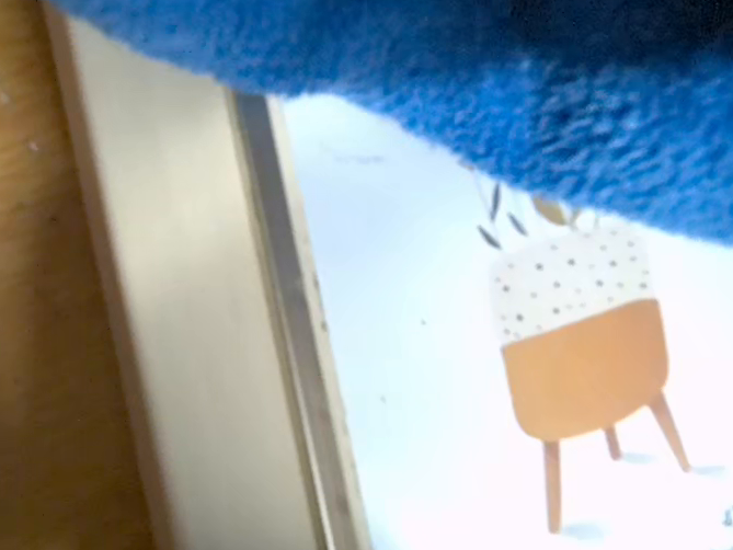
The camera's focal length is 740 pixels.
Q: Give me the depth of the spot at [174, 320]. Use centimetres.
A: Looks like 8.8 cm.
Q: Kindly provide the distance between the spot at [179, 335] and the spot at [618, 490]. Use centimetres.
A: I'd say 7.7 cm.
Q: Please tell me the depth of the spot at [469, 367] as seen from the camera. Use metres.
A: Approximately 0.113 m.
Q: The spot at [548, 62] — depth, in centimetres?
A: That's 8.0 cm.
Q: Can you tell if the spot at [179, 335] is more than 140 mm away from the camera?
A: nope
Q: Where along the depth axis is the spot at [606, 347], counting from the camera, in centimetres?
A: Approximately 12.4 cm.
